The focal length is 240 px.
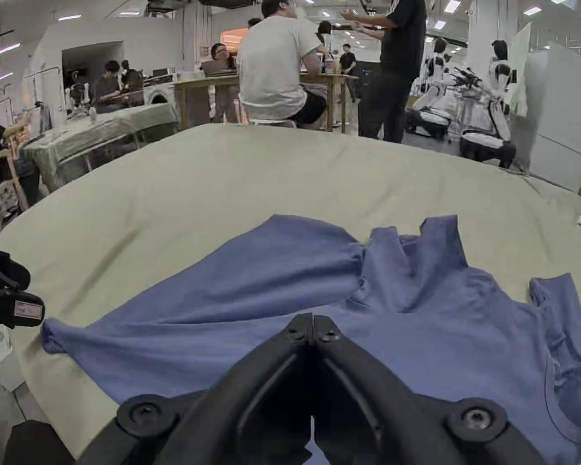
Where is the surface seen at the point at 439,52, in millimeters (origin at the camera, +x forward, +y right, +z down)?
(2277, 2071, -2552)

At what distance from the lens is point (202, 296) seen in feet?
0.938

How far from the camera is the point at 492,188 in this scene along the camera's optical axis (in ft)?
1.767

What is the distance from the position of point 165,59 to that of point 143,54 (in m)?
0.769

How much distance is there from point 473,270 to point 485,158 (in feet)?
8.854

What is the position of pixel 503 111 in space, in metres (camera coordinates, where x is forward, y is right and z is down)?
(1.716, 2.375, -1.330)

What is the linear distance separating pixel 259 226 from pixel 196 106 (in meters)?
2.655

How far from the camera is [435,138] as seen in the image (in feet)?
9.444

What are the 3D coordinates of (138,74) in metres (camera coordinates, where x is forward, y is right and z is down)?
(2.211, -2.001, -1.914)

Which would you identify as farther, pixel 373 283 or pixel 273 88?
pixel 273 88

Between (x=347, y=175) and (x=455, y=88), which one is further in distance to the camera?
(x=455, y=88)

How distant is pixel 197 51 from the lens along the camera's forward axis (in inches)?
216.52

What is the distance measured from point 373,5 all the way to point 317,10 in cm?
184.8

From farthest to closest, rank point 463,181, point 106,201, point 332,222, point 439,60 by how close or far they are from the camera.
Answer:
1. point 439,60
2. point 463,181
3. point 106,201
4. point 332,222

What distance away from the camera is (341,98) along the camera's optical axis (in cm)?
201.0

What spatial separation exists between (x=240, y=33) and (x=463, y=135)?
266.35 inches

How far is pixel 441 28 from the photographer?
4.192 m

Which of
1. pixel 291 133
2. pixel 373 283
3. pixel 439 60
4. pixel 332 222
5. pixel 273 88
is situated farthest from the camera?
pixel 439 60

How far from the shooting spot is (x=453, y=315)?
24.3 centimetres

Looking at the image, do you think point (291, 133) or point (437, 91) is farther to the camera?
point (437, 91)

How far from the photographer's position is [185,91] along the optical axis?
202.9 centimetres

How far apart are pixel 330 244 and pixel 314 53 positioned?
1.291m

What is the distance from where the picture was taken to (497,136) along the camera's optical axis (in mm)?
1915
